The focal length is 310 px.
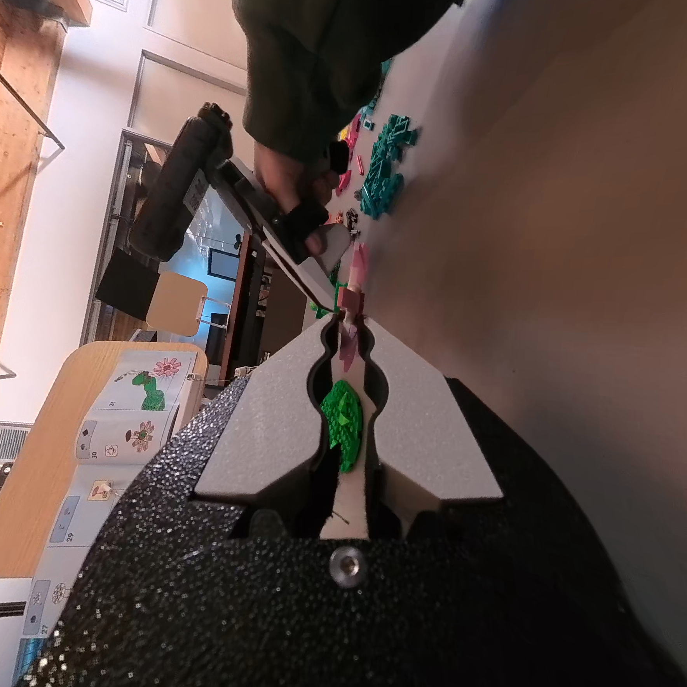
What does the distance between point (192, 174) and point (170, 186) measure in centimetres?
1.9

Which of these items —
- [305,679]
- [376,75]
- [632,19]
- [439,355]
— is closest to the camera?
[305,679]

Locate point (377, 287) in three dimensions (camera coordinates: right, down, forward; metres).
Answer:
(0.027, -0.045, 0.253)

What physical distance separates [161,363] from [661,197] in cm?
60.9

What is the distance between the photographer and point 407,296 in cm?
20.2

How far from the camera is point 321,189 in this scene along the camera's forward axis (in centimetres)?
27.1

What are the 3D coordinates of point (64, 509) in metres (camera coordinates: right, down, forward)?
(-0.376, 0.224, 0.419)

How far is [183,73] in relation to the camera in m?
3.792

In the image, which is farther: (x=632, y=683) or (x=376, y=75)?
(x=376, y=75)

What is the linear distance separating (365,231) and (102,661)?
0.313 meters

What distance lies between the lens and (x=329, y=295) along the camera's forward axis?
0.272 metres

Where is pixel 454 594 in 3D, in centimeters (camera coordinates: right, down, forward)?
(1.7, 3.8, 4.6)

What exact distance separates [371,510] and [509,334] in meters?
0.134

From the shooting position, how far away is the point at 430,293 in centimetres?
17.5

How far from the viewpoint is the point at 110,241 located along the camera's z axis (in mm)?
3552

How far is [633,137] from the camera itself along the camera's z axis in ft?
0.291

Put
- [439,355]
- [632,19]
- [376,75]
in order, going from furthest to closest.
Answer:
[376,75] → [439,355] → [632,19]

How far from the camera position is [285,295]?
2.201ft

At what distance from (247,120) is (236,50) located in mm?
5253

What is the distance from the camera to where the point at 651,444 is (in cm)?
7.2

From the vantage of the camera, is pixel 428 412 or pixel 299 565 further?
pixel 428 412

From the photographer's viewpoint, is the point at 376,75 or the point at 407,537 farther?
the point at 376,75

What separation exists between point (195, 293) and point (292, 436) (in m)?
1.820
